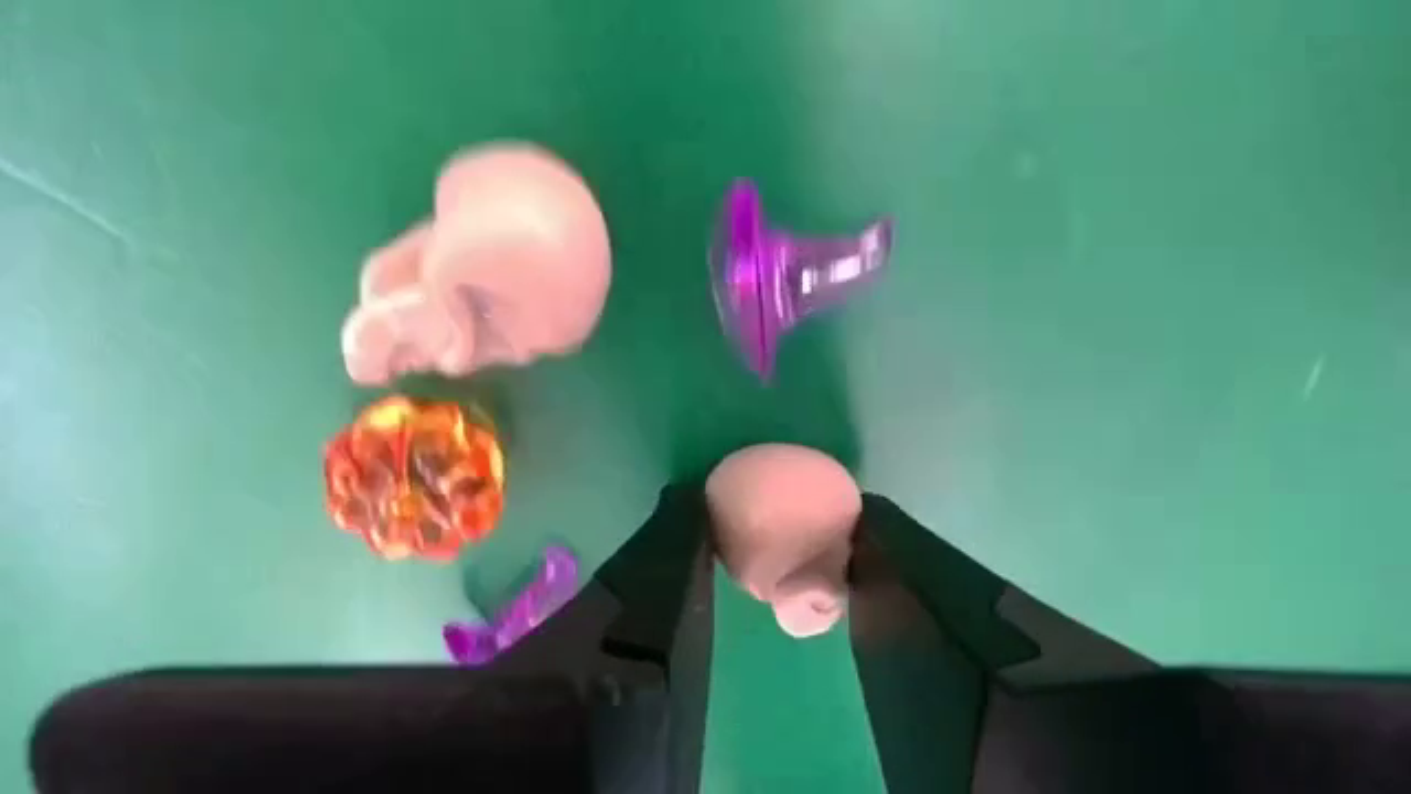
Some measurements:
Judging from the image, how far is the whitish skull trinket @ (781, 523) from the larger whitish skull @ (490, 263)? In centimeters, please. 4.5 cm
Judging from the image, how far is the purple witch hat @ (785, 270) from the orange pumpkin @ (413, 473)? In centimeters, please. 4.9 cm
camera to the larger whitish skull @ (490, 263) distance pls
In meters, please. 0.073 m
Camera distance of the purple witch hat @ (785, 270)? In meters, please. 0.081 m
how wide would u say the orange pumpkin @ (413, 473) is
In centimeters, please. 2.1 cm
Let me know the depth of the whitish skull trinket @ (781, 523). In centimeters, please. 8.7 cm
